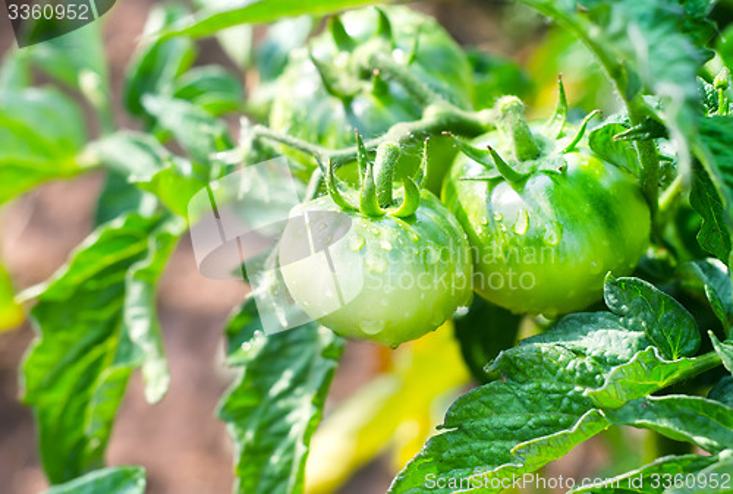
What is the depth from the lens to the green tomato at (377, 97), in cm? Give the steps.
Opposite edges: (268, 121), (466, 57)
Actual size across the view ~ 7.0 cm
Size in the image = sqrt((466 - 268)**2 + (121 - 57)**2) = 208 px
Focal length ~ 1850 px
Depth = focal length * actual size / size in the image = 1850 * 7.0 / 208 = 62.3 cm
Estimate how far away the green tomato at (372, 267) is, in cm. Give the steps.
Opposite edges: (320, 324), (455, 218)
Actual size across the view ~ 5.1 cm
Size in the image = sqrt((455 - 320)**2 + (324 - 218)**2) = 172 px
Depth = focal length * actual size / size in the image = 1850 * 5.1 / 172 = 54.9 cm
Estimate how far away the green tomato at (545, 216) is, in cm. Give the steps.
Opposite edges: (503, 96), (583, 309)
Actual size across the view ~ 6.9 cm
Size in the image = sqrt((583 - 503)**2 + (309 - 96)**2) = 228 px
Depth = focal length * actual size / size in the image = 1850 * 6.9 / 228 = 56.0 cm
